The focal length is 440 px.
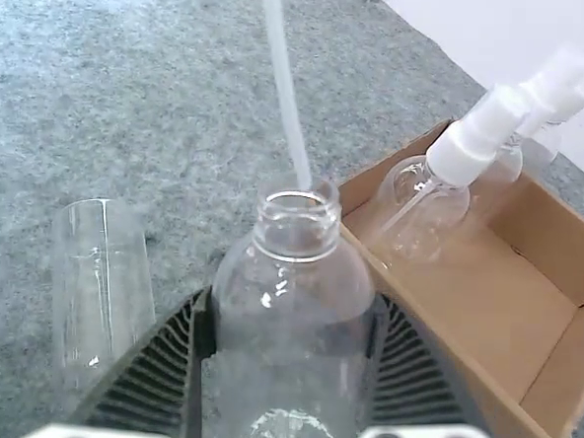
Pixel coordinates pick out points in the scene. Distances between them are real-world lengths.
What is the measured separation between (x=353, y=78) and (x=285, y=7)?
10.7 cm

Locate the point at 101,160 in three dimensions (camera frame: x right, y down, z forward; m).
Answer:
(-0.116, -0.036, 0.272)

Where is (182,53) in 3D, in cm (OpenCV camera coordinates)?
(-8.6, -13.0, 35.0)

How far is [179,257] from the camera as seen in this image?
25.0 cm

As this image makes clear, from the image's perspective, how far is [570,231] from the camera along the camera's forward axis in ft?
0.957

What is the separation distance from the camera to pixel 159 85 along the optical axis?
32.3 centimetres

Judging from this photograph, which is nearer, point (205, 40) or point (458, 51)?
point (205, 40)

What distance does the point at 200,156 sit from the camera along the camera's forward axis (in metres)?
0.295

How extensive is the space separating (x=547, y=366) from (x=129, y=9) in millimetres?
400

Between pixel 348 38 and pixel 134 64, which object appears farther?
pixel 348 38

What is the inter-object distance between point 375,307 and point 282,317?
25 mm

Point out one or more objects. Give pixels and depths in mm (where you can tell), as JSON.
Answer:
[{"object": "cardboard box", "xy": [506, 313], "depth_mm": 291}, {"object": "thin dip tube", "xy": [284, 95]}, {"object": "grey worktop", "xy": [122, 75], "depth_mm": 319}, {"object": "clear bottle", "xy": [294, 244]}]

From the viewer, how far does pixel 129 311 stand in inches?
8.91

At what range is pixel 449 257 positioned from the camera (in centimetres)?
30.5

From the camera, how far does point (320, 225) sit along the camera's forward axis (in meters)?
0.110

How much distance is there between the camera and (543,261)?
0.314 m

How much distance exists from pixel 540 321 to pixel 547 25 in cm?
26.4

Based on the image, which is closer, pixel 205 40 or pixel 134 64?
pixel 134 64
